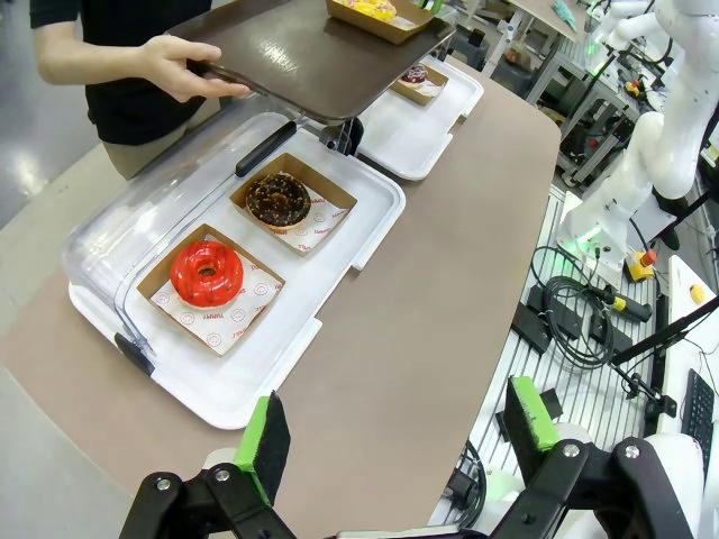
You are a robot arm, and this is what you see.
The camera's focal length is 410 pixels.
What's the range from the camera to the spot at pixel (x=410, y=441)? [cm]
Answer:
Somewhere near 48.1 centimeters.
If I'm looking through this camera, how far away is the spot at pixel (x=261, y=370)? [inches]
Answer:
About 18.2 inches from the camera.
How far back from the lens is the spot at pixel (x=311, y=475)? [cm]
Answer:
The camera is 43.0 centimeters from the spot at pixel (x=311, y=475).
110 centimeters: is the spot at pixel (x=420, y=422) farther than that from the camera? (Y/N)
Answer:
N
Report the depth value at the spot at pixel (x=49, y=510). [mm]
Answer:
It's about 886 millimeters away.
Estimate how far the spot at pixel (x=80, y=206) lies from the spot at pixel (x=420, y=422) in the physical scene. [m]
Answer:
It's about 1.676 meters.
